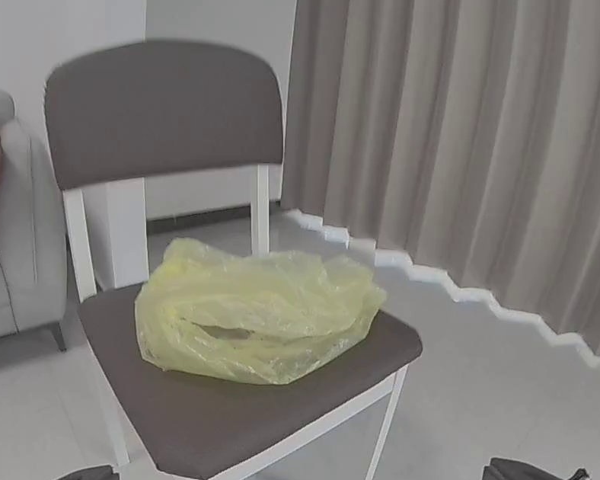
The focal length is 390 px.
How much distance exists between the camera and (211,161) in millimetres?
634

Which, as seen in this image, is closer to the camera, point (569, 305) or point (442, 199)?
point (569, 305)

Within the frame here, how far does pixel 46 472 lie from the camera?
66.7cm

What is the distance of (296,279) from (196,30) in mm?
1759

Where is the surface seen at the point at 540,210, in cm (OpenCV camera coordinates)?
(88.9, -12.0, 133.6)

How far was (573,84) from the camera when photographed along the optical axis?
117.2cm

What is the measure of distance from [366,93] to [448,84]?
1.437ft

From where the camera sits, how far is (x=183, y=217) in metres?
2.044

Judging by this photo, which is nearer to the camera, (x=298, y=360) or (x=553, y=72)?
(x=298, y=360)

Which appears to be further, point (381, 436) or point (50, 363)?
point (50, 363)

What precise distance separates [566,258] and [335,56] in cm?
144.6

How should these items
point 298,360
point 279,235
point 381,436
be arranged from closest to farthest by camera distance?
point 298,360
point 381,436
point 279,235

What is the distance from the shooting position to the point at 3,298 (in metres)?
0.856

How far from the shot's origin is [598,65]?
112.3 centimetres

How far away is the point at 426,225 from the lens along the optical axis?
1731 millimetres

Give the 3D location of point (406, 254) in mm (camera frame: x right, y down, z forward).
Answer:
(526, 69, 1905)

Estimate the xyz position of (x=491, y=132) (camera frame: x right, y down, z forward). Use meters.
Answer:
(0.739, -0.424, 1.428)

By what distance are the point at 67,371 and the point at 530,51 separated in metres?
1.874

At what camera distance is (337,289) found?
47.4 centimetres

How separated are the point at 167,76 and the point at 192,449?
20.01 inches

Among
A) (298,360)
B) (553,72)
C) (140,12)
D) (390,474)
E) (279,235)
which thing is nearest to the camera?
(298,360)

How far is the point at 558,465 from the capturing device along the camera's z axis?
79.2cm

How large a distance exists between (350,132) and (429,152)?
45.8 centimetres
